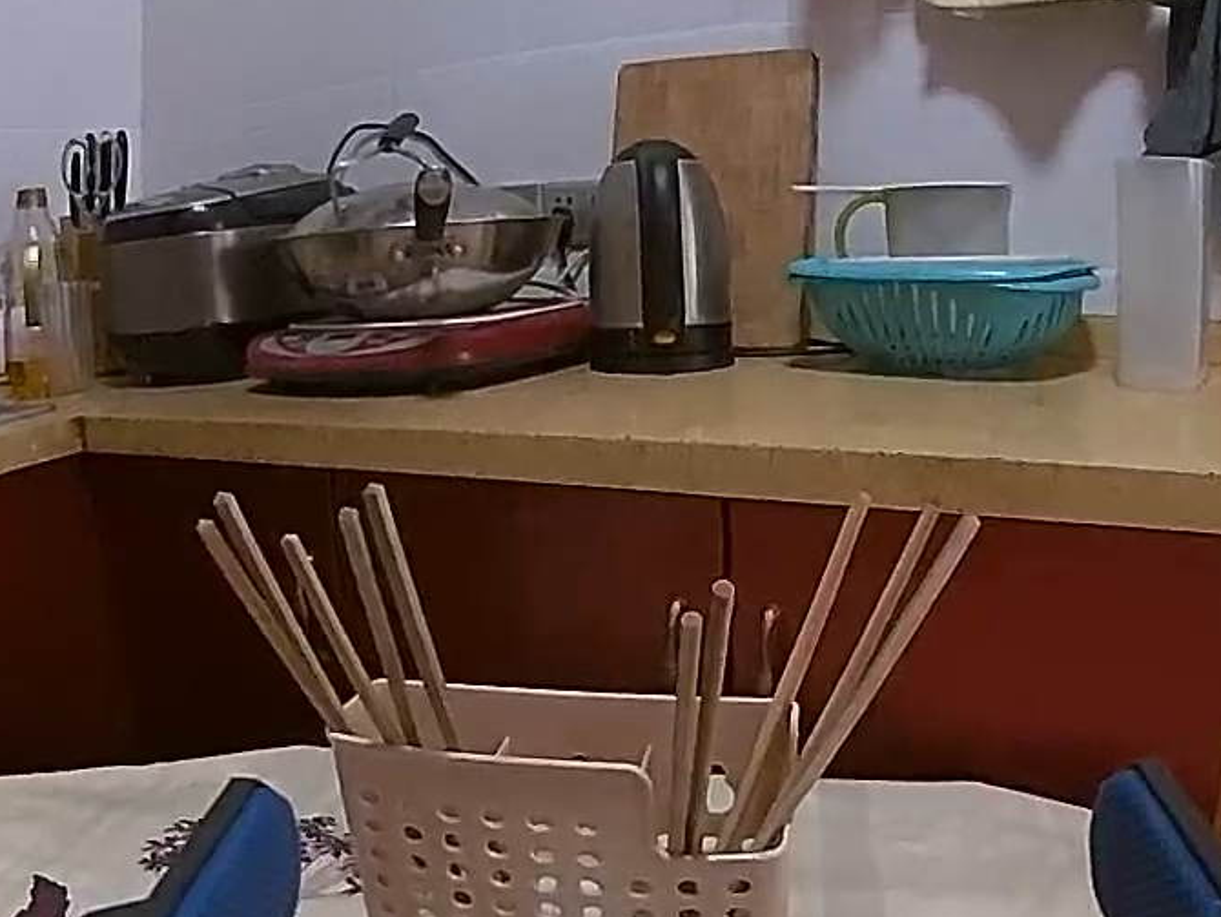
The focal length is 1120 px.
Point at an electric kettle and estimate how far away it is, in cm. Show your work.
Position in the image: (655, 221)
Edges: (591, 256), (729, 256)
Size in the image = 729 − 591 = 138 px
Real size ≈ 13.6 cm
Distance from the camera = focal length × real size ÷ size in the image = 1120 × 13.6 ÷ 138 = 110.4 cm
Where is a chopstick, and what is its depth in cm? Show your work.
Position in the image: (837, 724)
Edges: (764, 833), (971, 516)
Size in the image = √((971 − 764)² + (833 − 516)²) = 379 px
Real size ≈ 14.7 cm
Distance from the camera = focal length × real size ÷ size in the image = 1120 × 14.7 ÷ 379 = 43.4 cm
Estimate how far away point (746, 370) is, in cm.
107.8
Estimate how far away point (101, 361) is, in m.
1.216
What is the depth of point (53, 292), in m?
1.169
